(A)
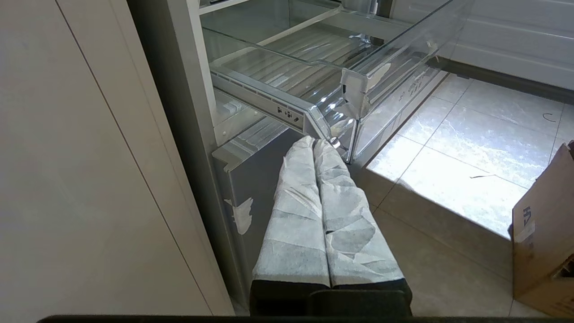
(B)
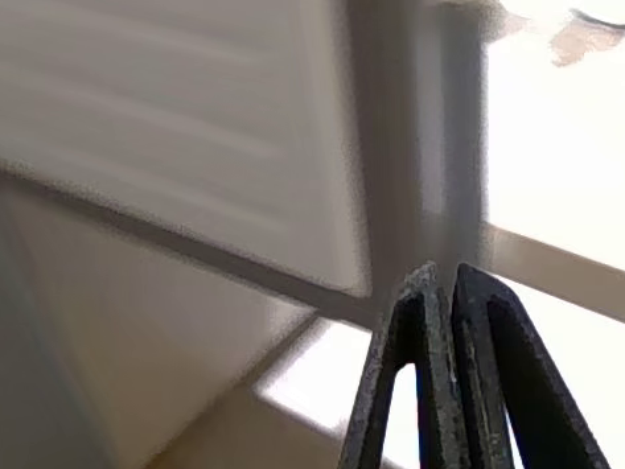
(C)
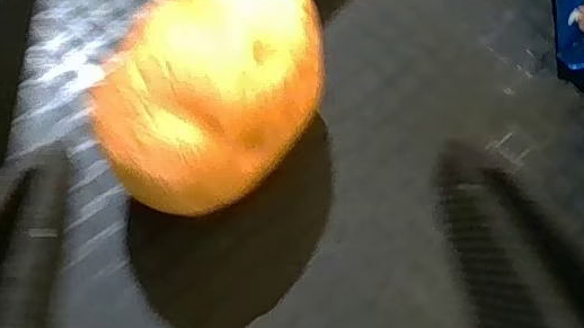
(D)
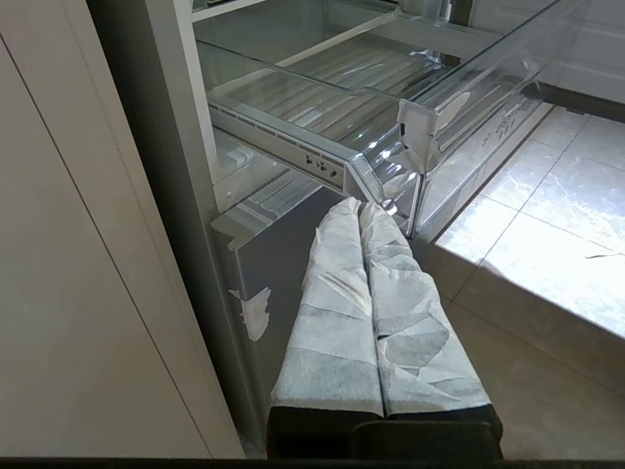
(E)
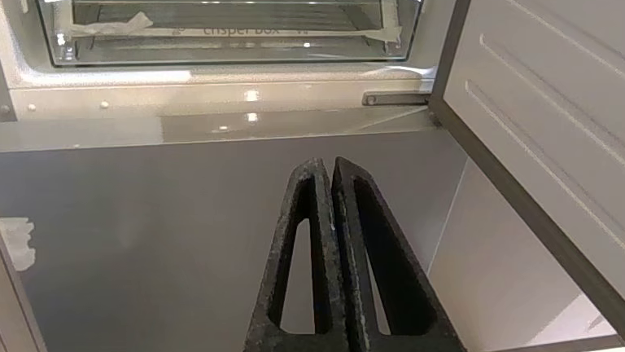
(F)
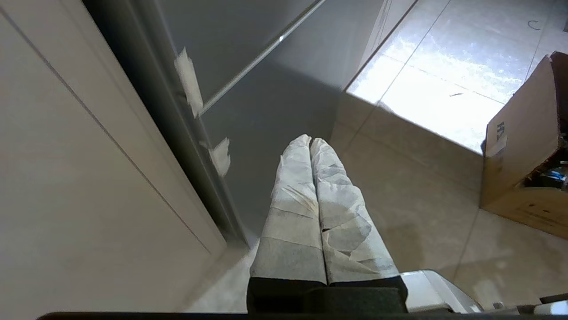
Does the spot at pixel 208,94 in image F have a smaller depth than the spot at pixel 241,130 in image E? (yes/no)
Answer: yes
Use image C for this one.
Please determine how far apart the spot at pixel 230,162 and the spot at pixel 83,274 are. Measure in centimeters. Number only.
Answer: 7
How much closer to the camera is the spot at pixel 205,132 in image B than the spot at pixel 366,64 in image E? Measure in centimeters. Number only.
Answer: 19
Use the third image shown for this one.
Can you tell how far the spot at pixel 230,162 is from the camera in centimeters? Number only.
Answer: 22
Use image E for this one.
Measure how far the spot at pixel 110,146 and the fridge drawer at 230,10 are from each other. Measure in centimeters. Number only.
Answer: 21
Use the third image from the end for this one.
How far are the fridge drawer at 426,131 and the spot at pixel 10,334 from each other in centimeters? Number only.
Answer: 42
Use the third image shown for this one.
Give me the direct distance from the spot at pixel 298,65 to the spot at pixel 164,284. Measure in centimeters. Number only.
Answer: 9
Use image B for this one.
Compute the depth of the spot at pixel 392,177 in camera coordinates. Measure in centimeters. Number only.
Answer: 44
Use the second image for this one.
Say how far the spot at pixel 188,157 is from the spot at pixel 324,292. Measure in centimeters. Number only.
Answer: 11
